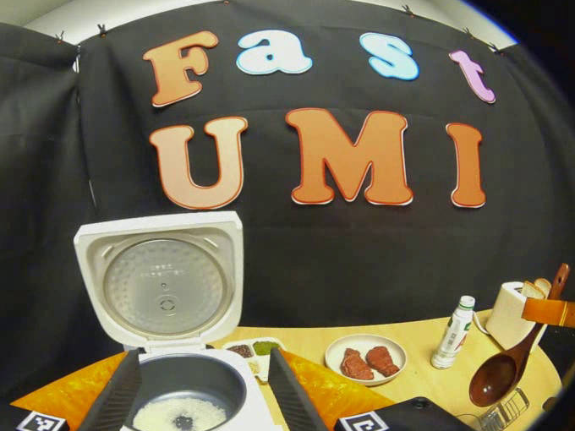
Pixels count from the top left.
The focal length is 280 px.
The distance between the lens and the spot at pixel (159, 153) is 0.82 m.
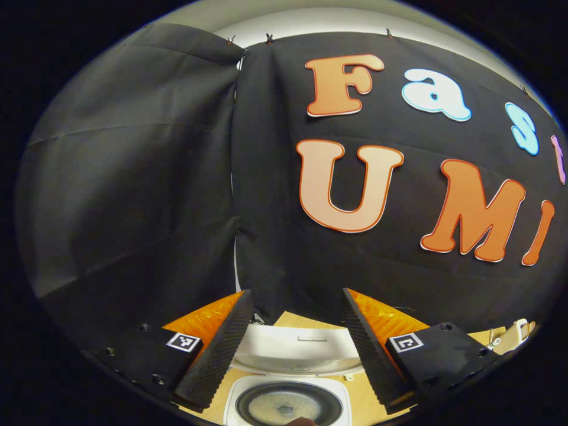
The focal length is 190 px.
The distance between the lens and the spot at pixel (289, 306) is 0.81 m.
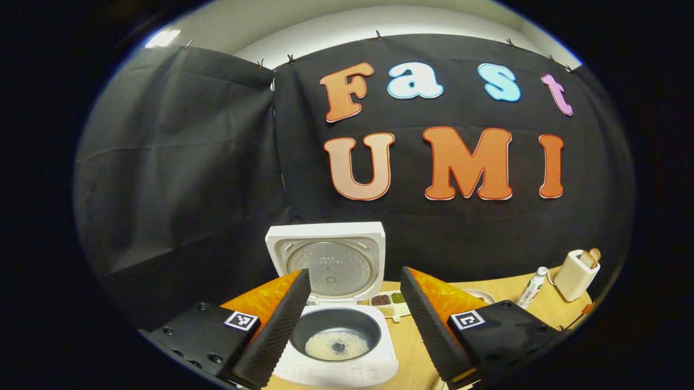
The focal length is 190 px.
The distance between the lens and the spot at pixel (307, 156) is 0.96 m.
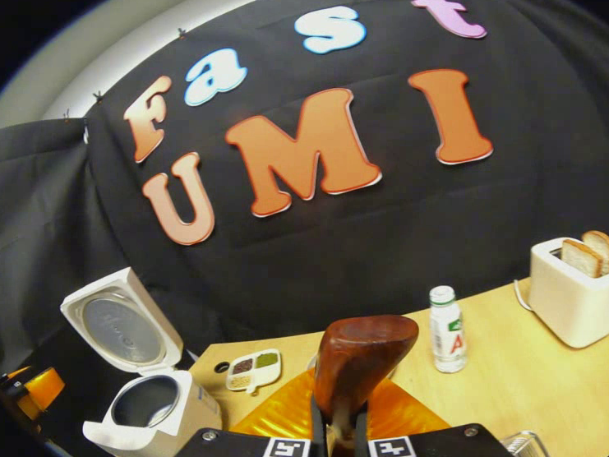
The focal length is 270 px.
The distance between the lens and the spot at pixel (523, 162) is 0.47 m.
